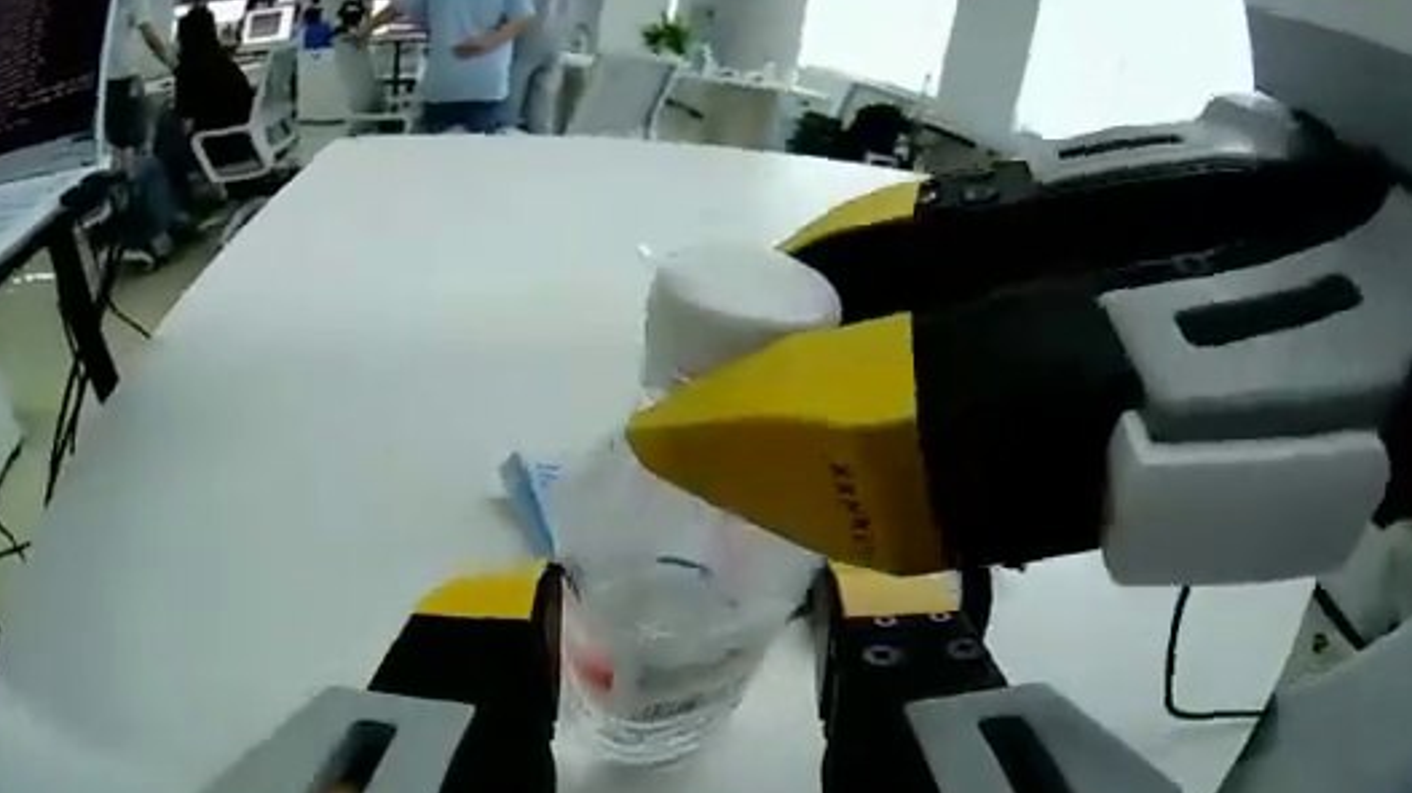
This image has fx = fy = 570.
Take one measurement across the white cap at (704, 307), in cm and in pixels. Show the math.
Actual size ≈ 2.9 cm
Endpoints: (646, 330), (809, 268)
Size in the image = √((809 − 646)² + (330 − 268)²) = 174 px
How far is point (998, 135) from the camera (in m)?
2.588
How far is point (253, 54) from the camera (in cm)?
214.6
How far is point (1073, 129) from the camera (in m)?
2.154
